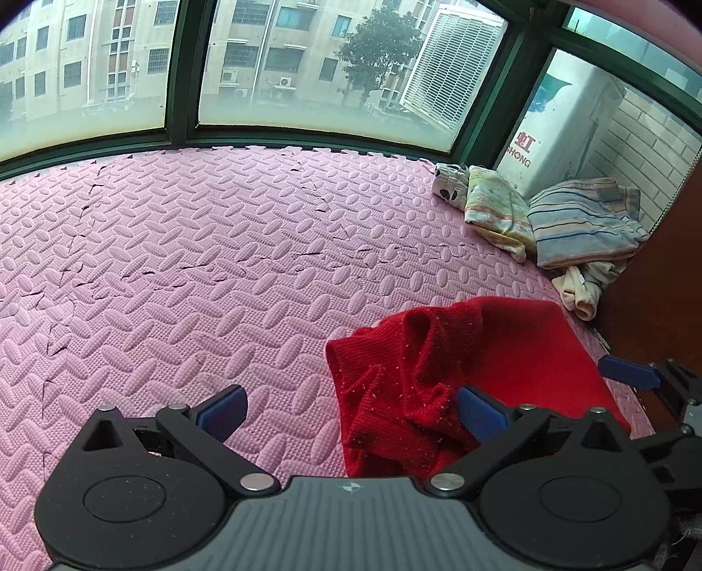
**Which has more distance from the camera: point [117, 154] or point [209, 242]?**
Point [117, 154].

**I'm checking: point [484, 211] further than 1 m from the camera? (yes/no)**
No.

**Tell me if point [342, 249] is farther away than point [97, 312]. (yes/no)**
Yes.

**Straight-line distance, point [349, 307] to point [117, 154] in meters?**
0.450 m.

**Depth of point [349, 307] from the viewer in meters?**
0.288 m.

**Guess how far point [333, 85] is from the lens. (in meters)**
0.492 m.

